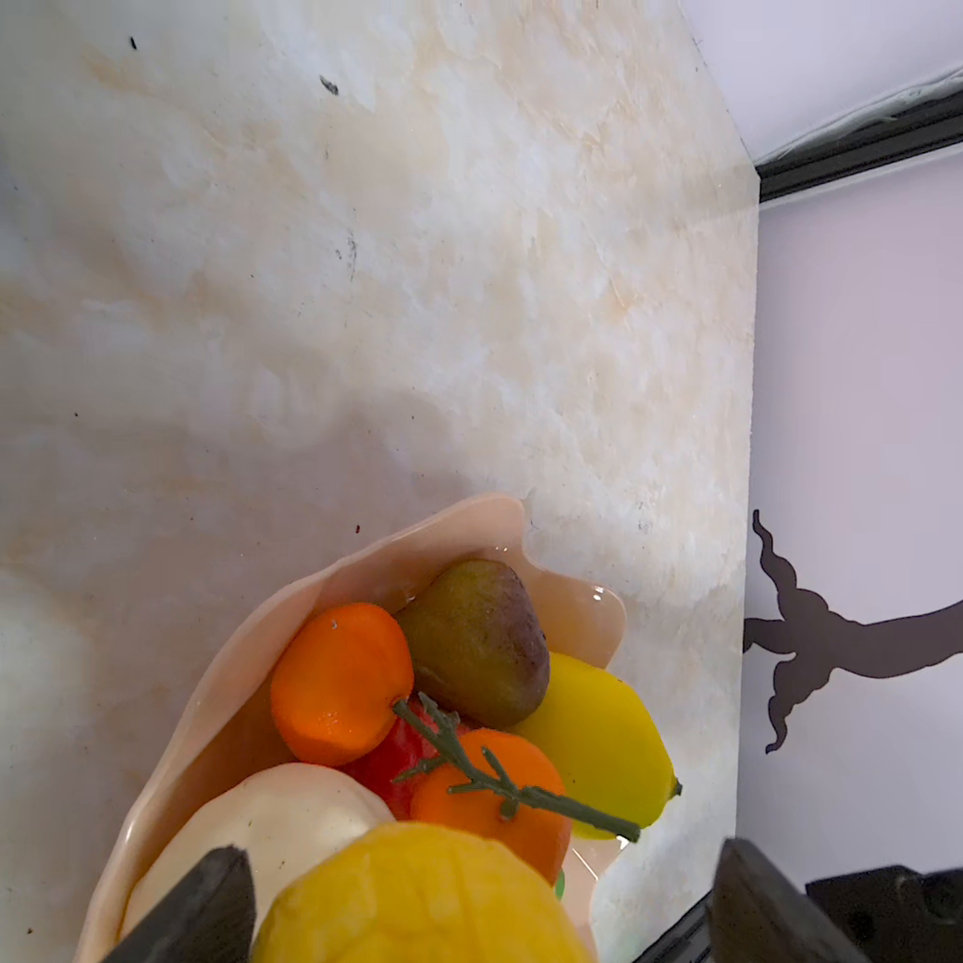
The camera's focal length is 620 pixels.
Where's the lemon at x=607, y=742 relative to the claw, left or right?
right
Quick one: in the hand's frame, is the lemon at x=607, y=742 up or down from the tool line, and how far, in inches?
down by 2.9 in
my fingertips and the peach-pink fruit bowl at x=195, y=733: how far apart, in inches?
3.1 in
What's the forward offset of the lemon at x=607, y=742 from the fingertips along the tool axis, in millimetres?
103 mm
